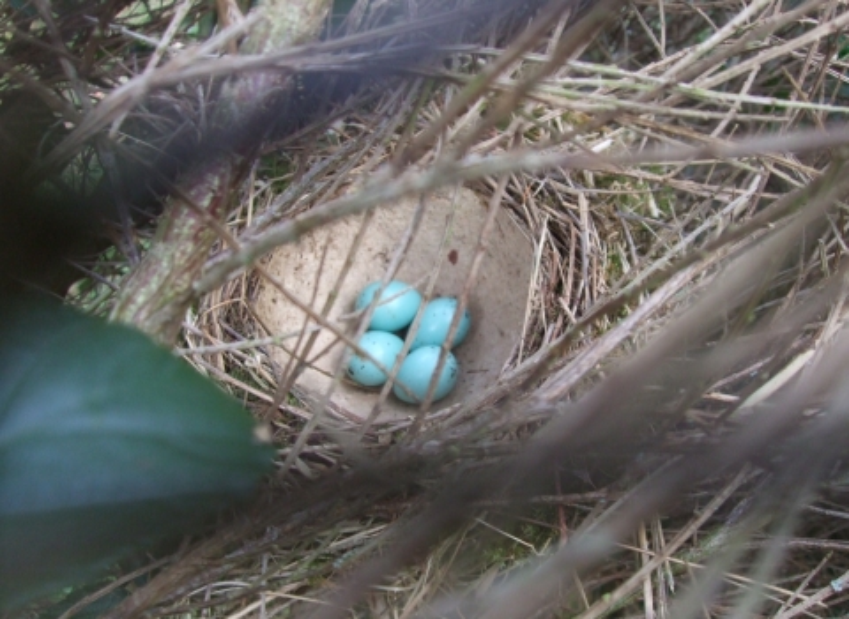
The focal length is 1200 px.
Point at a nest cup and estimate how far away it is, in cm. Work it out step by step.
Pixel: (420, 269)
Edges: (264, 322), (533, 259)
Size in pixels = sqrt((533 - 264)^2 + (322 - 259)^2) = 276 px
Real size: about 10.4 cm
Distance from the camera = focal length * real size / size in pixels = 1200 * 10.4 / 276 = 45.2 cm
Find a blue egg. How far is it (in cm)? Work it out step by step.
Pixel: (391, 305)
Edges: (358, 305), (420, 305)
Size in pixels = 420 - 358 = 62 px
Real size: about 2.3 cm
Distance from the camera = focal length * real size / size in pixels = 1200 * 2.3 / 62 = 44.5 cm
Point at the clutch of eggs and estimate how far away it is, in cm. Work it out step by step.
Pixel: (421, 345)
Edges: (388, 283), (432, 400)
Size in pixels = sqrt((432 - 388)^2 + (400 - 283)^2) = 125 px
Real size: about 4.5 cm
Distance from the camera = focal length * real size / size in pixels = 1200 * 4.5 / 125 = 43.2 cm
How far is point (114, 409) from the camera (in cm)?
26.7
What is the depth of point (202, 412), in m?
0.266
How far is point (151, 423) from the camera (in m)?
0.266
